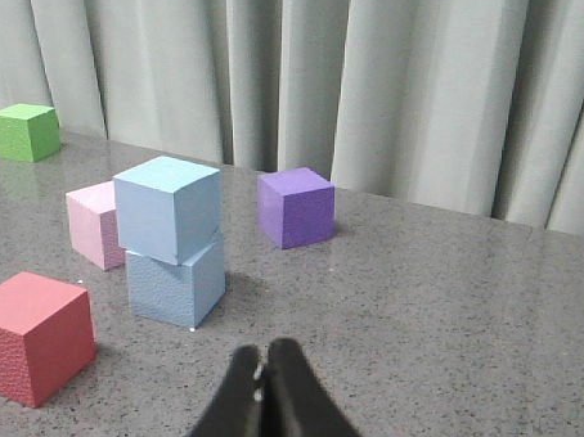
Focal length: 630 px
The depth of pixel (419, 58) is 72.7 centimetres.
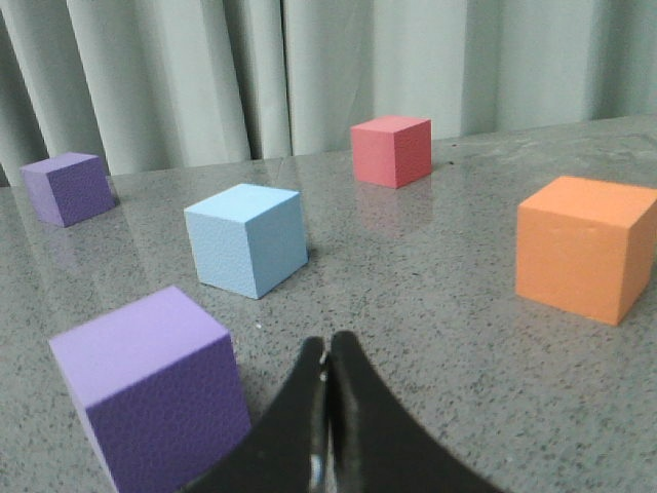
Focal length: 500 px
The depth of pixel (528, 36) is 67.0 centimetres.
